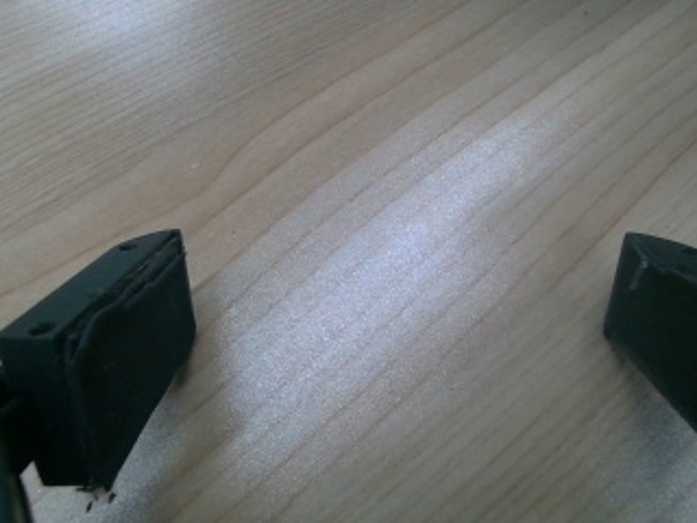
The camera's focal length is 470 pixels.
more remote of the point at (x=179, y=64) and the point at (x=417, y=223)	point at (x=179, y=64)
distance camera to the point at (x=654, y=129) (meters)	0.12
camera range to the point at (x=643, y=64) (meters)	0.13
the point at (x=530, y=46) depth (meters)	0.13
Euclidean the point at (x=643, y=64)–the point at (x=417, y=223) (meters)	0.08
